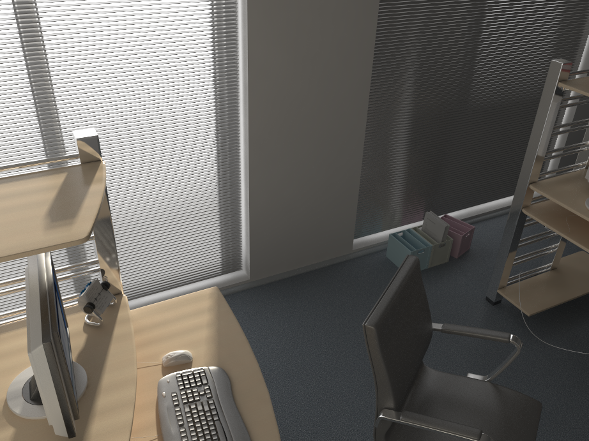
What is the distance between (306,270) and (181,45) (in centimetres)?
174

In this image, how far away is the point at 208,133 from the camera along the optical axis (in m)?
3.14

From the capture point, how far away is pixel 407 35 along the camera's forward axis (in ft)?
11.3

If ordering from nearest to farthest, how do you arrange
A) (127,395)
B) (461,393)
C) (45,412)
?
(45,412)
(127,395)
(461,393)

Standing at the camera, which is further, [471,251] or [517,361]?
[471,251]

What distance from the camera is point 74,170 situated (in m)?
1.88

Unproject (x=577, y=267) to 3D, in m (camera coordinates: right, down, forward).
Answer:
(1.90, 0.32, 3.81)

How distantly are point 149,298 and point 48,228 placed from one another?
2.01m

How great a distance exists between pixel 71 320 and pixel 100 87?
1.20 metres

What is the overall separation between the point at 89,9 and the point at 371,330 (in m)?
1.88

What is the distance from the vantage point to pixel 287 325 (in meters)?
3.43

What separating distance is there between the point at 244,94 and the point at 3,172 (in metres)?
1.28

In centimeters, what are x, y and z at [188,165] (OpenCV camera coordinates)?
(-59, -31, 316)

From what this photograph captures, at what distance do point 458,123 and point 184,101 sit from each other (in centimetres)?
203

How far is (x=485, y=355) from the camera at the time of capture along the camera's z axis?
3274mm

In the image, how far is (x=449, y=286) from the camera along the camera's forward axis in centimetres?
381

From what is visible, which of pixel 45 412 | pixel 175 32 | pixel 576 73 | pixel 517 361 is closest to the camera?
pixel 45 412

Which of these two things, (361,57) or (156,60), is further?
(361,57)

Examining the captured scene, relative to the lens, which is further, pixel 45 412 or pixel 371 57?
pixel 371 57

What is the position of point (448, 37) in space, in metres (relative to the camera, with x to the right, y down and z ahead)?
(0.97, -1.16, 3.60)

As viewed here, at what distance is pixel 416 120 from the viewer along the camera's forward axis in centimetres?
383

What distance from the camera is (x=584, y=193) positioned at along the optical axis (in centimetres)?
311

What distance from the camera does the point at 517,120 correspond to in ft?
14.2
